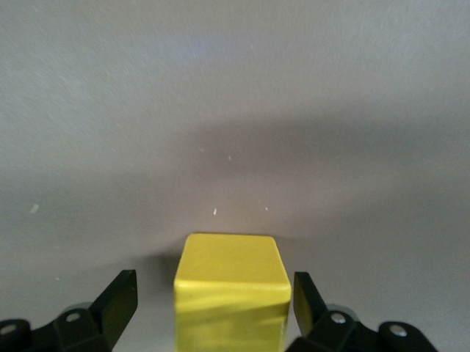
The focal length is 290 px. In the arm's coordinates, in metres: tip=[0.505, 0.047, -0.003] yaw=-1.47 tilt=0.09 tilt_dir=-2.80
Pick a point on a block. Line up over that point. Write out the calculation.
Block: at (231, 292)
Where the gripper would land: (218, 280)
Gap right in the image ≈ 0.008 m
Gap up in the image ≈ 0.019 m (as if seen from straight overhead; perspective puts the point's pixel below the landing spot)
Image right, in the arm's axes = (cos(yaw), sin(yaw)) = (cos(-1.47), sin(-1.47)) = (0.101, -0.995)
Image up, in the arm's axes = (-sin(yaw), cos(yaw)) = (0.995, 0.101)
Move = gap right * image right + gap up * image up = 0.008 * (0.101, -0.995) + 0.019 * (0.995, 0.101) = (0.020, -0.006) m
Goal = tip + move = (0.505, 0.047) + (0.020, -0.006) = (0.525, 0.041) m
Length of the move = sqrt(0.020^2 + (-0.006)^2) = 0.021 m
Lined up to begin with (within 0.02 m)? 0.021 >= 0.02, so no
